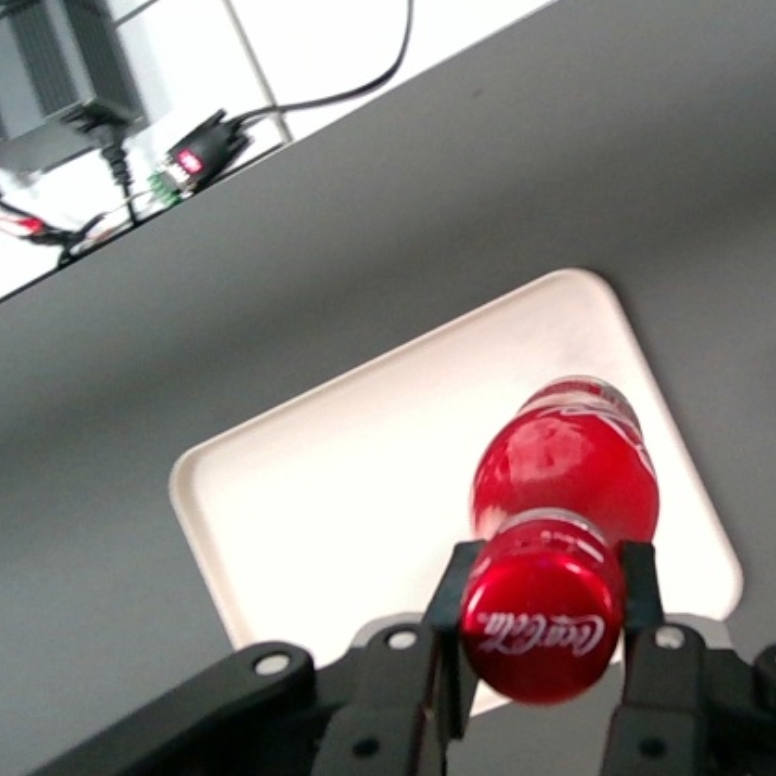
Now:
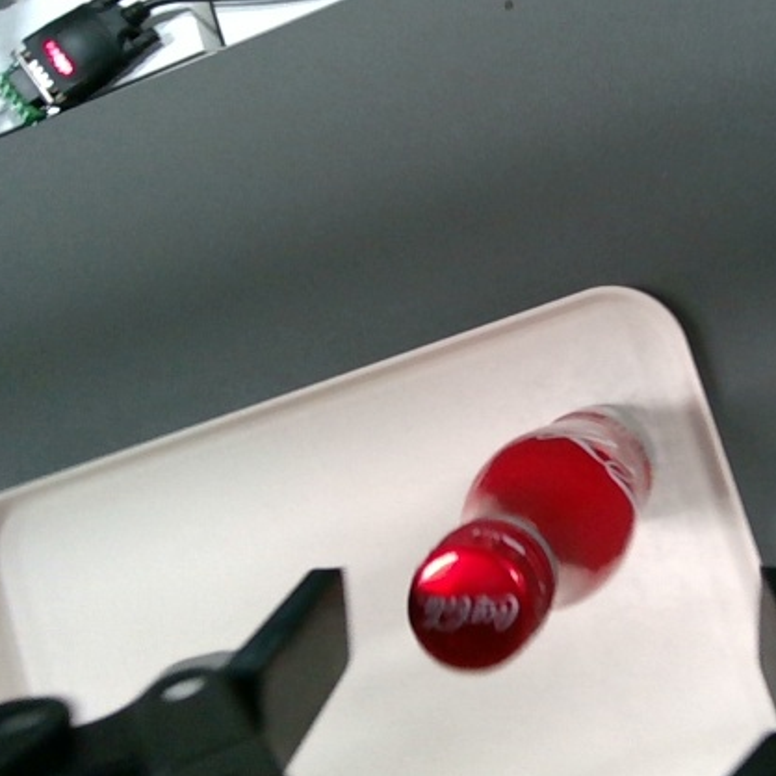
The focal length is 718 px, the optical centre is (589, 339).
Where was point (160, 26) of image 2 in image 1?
[248, 131]
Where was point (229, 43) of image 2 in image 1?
[296, 136]
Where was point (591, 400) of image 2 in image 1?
[559, 344]
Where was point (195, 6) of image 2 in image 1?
[271, 114]
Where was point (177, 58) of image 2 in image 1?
[260, 151]
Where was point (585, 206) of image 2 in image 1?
[541, 220]
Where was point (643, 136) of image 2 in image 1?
[573, 170]
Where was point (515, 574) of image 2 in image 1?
moved
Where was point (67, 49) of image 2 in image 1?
[196, 154]
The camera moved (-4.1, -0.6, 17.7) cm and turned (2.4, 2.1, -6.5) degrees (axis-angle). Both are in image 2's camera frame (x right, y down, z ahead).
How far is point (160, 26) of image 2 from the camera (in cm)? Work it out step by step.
Same point in image 1: (248, 131)
Lens distortion: small
Without the rotation = (248, 131) rotated by (-2.4, -2.1, 6.5) degrees = (244, 121)
Parallax in y = 121 - 26 = 95 px
Pixels from centre = 121 - 339 = -218 px
Depth = (focal length * move down - pixels from centre * move ahead) / parallax = (718 * (-0.6) - (-218) * 17.7) / 95 = (-430.8 - (-3858.6)) / 95 = 3427.8 / 95 = 36.1 cm
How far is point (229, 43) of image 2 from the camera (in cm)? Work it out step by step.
Same point in image 1: (296, 136)
Lens distortion: small
Without the rotation = (296, 136) rotated by (-2.4, -2.1, 6.5) degrees = (292, 132)
Parallax in y = 132 - 43 = 89 px
Pixels from centre = 132 - 339 = -207 px
Depth = (focal length * move down - pixels from centre * move ahead) / parallax = (718 * (-0.6) - (-207) * 17.7) / 89 = (-430.8 - (-3663.9)) / 89 = 3233.1 / 89 = 36.3 cm
